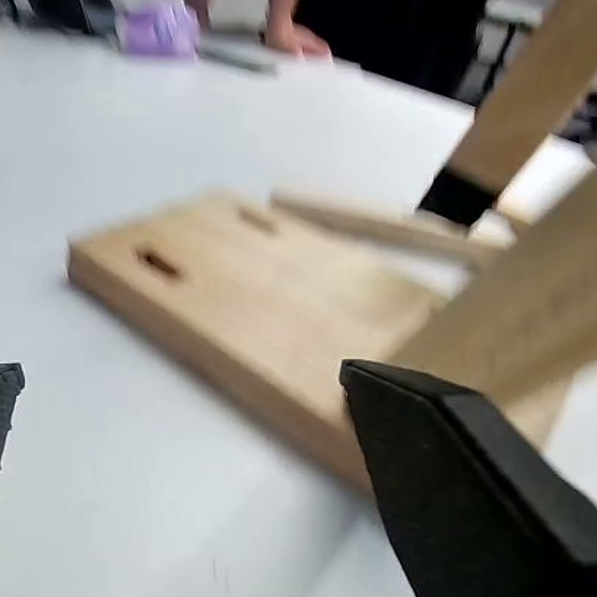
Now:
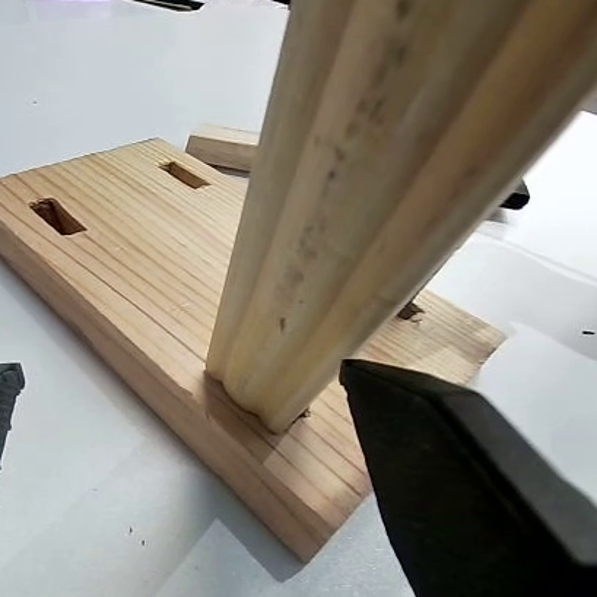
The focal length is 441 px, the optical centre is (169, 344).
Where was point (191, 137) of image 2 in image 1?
[274, 195]
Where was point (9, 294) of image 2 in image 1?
[103, 333]
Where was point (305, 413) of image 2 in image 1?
hidden
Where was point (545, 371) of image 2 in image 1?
out of view
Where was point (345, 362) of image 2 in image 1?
on the gripper
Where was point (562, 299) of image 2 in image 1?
out of view
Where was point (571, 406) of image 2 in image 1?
out of view
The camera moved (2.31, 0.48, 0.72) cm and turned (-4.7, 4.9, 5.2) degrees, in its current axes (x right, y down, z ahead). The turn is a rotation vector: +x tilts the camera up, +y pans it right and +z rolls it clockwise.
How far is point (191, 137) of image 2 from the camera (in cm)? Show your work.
Match in image 1: (274, 195)
Lens distortion: small
Without the rotation = (274, 195) rotated by (4.7, -4.9, -5.2) degrees = (222, 149)
Parallax in x = 222 - 191 = 31 px
Pixels from centre = 222 - 169 = 53 px
Depth = (focal length * move right - pixels from centre * move ahead) / parallax = (441 * 2.31 - 53 * 0.72) / 31 = (1018.71 - 38.16) / 31 = 980.55 / 31 = 31.6 cm
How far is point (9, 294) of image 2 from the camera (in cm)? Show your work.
Match in image 1: (103, 333)
Lens distortion: small
Without the rotation = (103, 333) rotated by (4.7, -4.9, -5.2) degrees = (61, 304)
Parallax in x = 61 - 9 = 52 px
Pixels from centre = 61 - 169 = -108 px
Depth = (focal length * move right - pixels from centre * move ahead) / parallax = (441 * 2.31 - (-108) * 0.72) / 52 = (1018.71 - (-77.76)) / 52 = 1096.47 / 52 = 21.1 cm
